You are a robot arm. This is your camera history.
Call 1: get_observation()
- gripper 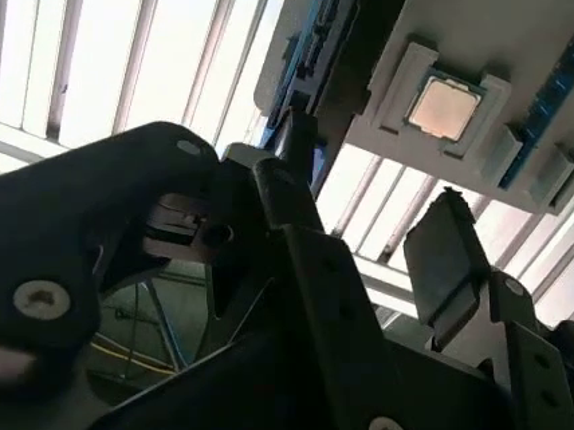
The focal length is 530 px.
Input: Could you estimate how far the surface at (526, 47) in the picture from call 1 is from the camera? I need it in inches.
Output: 11.2
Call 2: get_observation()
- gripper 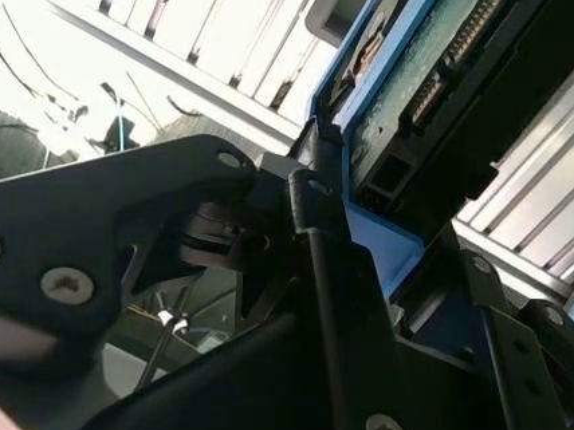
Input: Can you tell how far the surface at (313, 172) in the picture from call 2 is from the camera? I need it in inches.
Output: 4.8
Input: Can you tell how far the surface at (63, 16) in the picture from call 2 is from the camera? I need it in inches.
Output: 18.1
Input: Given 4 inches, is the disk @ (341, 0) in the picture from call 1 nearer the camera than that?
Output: no
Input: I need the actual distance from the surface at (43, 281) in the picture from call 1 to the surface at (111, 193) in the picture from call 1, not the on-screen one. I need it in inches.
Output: 0.9
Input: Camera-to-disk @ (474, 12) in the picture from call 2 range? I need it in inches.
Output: 4.4
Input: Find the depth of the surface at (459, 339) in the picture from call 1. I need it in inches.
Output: 4.4
